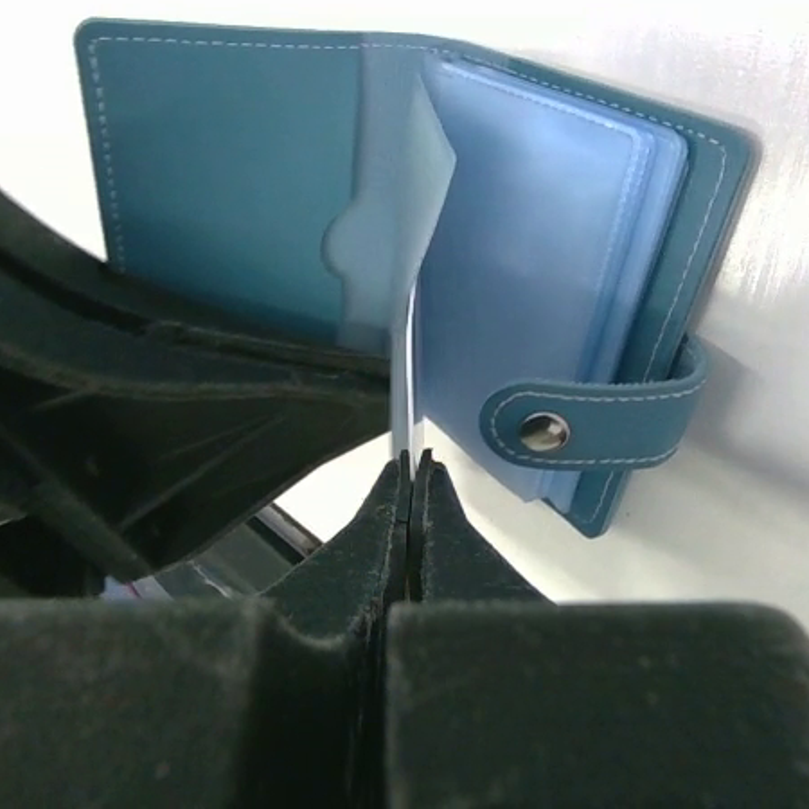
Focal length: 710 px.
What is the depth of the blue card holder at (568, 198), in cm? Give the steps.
Actual size ≈ 13.9 cm
Opposite edges: (92, 146), (697, 343)
Size in pixels = sqrt((697 - 92)^2 + (343 - 146)^2) = 636 px
Distance from the camera = focal length * actual size / size in pixels = 710 * 13.9 / 636 = 15.5 cm
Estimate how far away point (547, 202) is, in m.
0.153
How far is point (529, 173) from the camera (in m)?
0.154
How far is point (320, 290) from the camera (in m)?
0.189
